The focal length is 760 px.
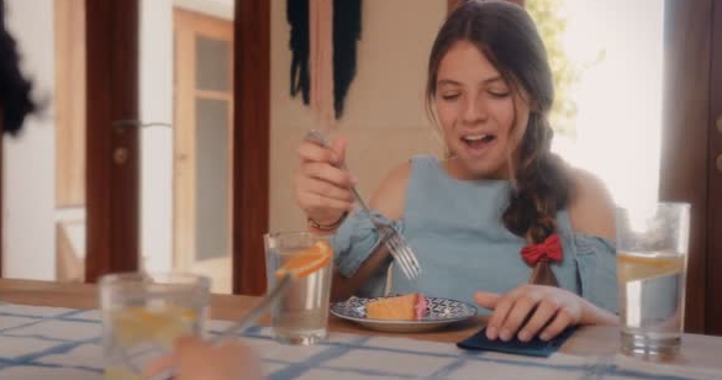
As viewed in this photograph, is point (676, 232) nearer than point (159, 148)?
Yes

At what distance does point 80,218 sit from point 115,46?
1.44 meters

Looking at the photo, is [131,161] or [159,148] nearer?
[131,161]

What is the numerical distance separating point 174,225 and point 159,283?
5.01m

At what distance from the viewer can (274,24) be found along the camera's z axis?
302 centimetres

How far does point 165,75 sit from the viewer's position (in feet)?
16.7

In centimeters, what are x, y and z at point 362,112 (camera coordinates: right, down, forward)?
(0, -29, 287)

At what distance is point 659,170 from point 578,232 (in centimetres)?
103

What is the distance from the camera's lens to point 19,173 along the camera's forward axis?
12.7 feet

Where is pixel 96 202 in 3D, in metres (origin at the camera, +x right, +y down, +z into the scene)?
(-1.15, 0.06, 3.32)

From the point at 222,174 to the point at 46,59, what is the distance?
228cm

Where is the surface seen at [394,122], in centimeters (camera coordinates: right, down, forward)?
(12, -25, 281)

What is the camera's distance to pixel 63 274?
13.8 ft

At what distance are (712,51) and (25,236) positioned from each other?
10.7 feet

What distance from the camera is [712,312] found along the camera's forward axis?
2.40 metres

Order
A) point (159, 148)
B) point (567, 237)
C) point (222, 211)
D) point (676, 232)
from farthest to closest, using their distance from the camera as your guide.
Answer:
1. point (222, 211)
2. point (159, 148)
3. point (567, 237)
4. point (676, 232)

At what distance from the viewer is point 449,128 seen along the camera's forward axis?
1622 millimetres

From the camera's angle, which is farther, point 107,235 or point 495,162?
point 107,235

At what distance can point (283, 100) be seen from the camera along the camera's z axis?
9.86ft

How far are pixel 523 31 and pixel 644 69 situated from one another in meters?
1.05

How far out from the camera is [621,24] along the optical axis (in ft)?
8.48

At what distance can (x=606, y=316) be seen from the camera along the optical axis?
42.3 inches

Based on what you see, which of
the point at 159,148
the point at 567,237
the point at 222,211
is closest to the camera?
the point at 567,237
